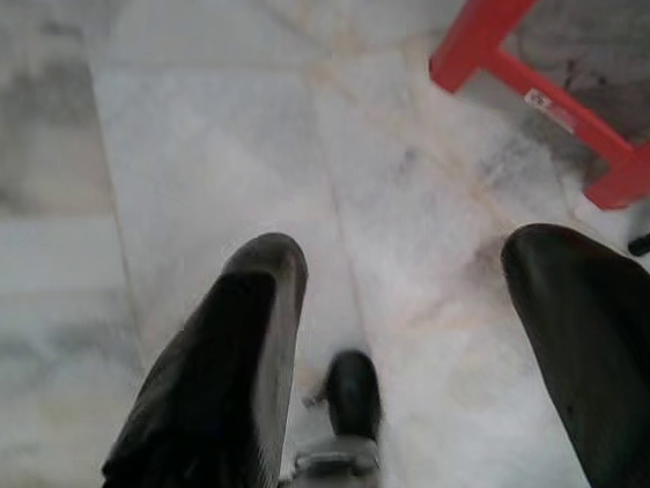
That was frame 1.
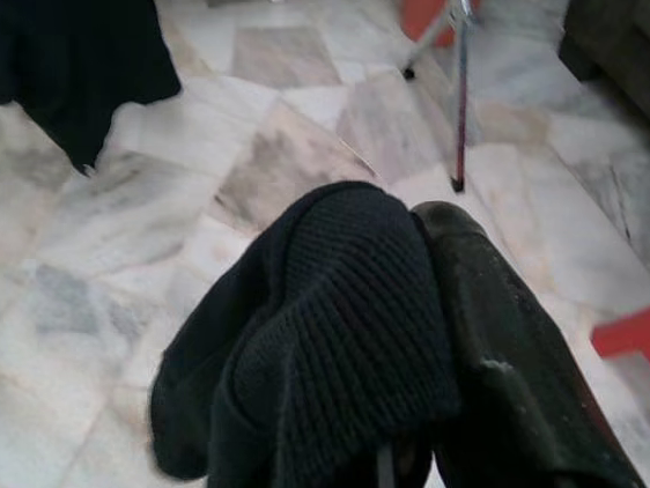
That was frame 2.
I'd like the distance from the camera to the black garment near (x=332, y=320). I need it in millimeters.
59 millimetres
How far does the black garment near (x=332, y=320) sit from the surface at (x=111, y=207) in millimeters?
1013 millimetres
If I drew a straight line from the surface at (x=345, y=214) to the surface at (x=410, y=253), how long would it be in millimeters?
12 millimetres
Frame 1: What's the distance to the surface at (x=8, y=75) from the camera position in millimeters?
708 millimetres
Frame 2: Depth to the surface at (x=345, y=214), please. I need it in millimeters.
71 millimetres
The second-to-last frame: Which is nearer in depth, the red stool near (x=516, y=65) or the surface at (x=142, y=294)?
The red stool near (x=516, y=65)
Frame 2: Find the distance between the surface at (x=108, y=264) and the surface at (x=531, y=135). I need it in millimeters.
965 millimetres
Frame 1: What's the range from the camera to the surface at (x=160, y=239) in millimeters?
674 millimetres
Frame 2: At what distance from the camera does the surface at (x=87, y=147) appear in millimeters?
877 millimetres
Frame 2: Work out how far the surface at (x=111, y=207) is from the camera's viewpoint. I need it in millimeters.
967 millimetres
